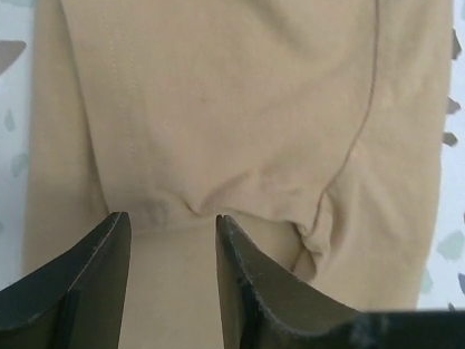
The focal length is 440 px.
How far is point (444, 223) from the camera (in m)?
0.263
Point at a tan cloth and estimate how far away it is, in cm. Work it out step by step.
Pixel: (251, 70)
Edge pixels: (32, 136), (438, 155)
Apparent size = sqrt((438 - 32)^2 + (155 - 136)^2) = 406 px
True size: about 19.8 cm
Distance from the camera = focal length * true size / apparent size = 440 * 19.8 / 406 = 21.5 cm
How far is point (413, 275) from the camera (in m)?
0.234
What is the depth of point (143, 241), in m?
0.195
